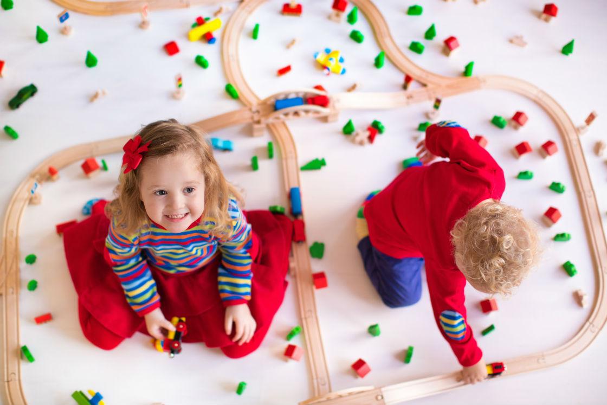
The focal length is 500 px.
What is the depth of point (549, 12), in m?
1.50
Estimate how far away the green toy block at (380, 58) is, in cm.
141.5
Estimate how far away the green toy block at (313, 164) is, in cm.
130.6
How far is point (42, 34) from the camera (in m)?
1.39
